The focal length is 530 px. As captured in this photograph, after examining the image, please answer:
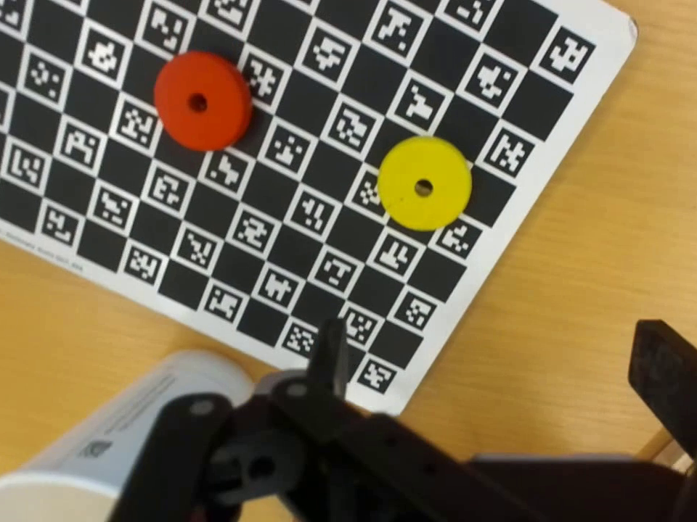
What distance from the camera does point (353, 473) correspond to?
0.090 meters

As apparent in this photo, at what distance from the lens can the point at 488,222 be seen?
21.8 centimetres

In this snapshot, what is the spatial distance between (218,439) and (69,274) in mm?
201

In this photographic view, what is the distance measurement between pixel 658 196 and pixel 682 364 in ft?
0.392

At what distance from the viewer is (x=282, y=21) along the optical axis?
0.664 feet

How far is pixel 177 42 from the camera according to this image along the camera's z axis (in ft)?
0.696

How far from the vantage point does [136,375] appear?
0.926 ft

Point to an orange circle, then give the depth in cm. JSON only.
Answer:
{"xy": [202, 101], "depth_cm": 21.4}

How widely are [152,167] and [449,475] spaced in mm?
195

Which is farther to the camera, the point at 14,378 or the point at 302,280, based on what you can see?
the point at 14,378

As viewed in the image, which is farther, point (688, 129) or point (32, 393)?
point (32, 393)

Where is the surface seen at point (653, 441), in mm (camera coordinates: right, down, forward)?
(153, 91, 256)

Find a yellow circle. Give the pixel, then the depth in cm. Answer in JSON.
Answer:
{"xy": [425, 183], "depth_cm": 21.2}

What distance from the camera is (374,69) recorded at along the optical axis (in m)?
0.203

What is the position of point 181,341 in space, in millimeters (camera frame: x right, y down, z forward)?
(-82, 40, 271)

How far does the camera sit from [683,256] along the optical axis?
22.5cm

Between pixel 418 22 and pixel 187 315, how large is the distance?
0.542 feet

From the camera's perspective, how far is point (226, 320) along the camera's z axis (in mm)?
256

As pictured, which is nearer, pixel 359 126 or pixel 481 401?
pixel 359 126
